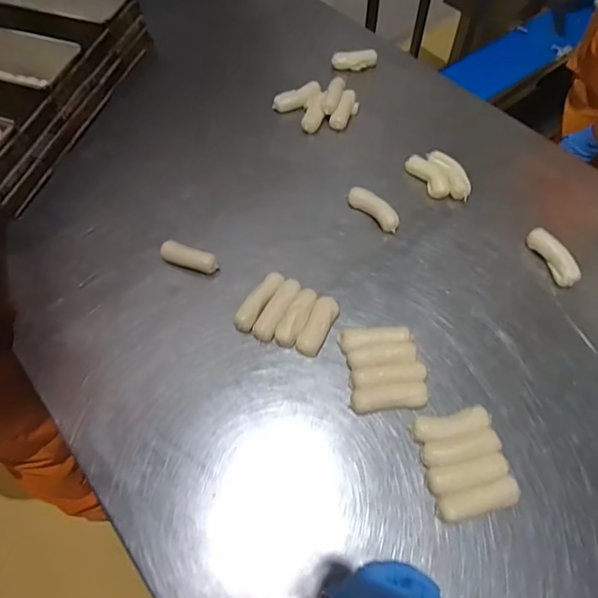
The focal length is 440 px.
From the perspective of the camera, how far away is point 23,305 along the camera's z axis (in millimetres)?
777

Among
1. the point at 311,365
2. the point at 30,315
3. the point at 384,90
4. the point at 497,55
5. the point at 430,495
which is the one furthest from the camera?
the point at 497,55

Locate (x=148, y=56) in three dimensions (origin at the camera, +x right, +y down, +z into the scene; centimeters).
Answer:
(-37.0, -59.7, 108.7)

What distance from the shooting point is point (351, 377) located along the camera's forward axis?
2.189 feet

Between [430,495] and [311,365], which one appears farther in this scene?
[311,365]

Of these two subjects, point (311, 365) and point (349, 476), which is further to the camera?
point (311, 365)

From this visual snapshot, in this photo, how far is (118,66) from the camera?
3.291 feet

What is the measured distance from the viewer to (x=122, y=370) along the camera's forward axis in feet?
2.321

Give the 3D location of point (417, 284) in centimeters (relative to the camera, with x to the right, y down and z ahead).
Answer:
(21.3, -2.6, 79.2)

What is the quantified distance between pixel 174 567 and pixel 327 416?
0.924ft

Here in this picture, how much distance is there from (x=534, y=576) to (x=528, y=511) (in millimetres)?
76

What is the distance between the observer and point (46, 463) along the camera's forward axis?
104.8cm

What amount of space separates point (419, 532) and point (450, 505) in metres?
0.056

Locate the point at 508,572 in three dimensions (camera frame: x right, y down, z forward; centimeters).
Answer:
(26.5, 34.6, 55.8)

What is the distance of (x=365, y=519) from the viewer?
1.965ft

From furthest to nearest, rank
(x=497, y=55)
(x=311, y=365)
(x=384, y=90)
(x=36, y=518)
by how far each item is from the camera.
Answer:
(x=36, y=518), (x=497, y=55), (x=384, y=90), (x=311, y=365)

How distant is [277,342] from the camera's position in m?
0.709

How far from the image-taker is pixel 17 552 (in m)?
1.594

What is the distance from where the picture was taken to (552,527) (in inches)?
22.99

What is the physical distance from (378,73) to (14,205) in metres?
0.841

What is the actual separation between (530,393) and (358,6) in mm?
1849

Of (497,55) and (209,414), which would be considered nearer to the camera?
(209,414)

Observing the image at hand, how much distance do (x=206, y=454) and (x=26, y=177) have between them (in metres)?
0.660
